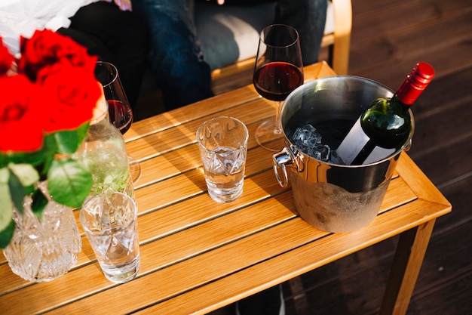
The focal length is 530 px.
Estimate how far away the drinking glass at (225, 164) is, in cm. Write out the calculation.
Edges: (218, 116), (236, 199)
Physical size ≈ 16.6 cm
Size in pixels = √((236 - 218)² + (199 - 116)²) = 85 px
Depth = focal length · physical size / size in pixels = 530 · 16.6 / 85 = 103.5 cm
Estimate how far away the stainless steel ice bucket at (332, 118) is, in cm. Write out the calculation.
Edges: (343, 76), (343, 232)
Physical size ≈ 27.8 cm
Size in pixels = 232 - 76 = 156 px
Depth = focal length · physical size / size in pixels = 530 · 27.8 / 156 = 94.4 cm
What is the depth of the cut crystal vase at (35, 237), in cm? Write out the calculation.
Edges: (30, 196), (30, 281)
Physical size ≈ 14.1 cm
Size in pixels = 281 - 196 = 85 px
Depth = focal length · physical size / size in pixels = 530 · 14.1 / 85 = 87.9 cm
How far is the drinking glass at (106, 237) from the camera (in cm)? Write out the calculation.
Edges: (107, 192), (114, 283)
Physical size ≈ 15.8 cm
Size in pixels = √((114 - 107)² + (283 - 192)²) = 91 px
Depth = focal length · physical size / size in pixels = 530 · 15.8 / 91 = 92.0 cm
